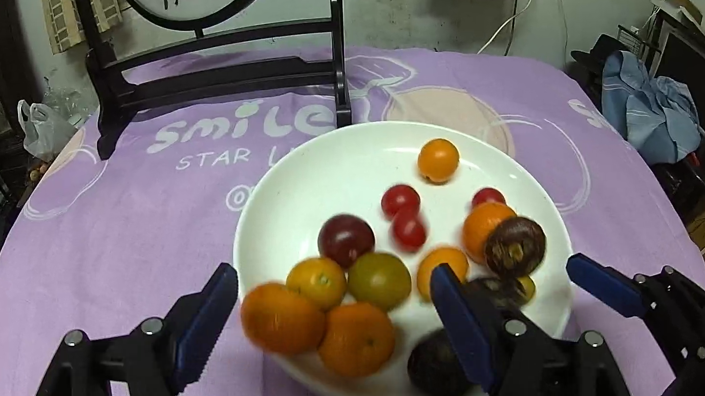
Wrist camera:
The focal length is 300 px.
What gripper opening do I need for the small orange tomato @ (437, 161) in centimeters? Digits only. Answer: 3.5
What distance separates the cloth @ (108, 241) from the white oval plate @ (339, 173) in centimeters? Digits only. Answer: 23.8
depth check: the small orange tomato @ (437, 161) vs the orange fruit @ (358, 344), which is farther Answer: small orange tomato
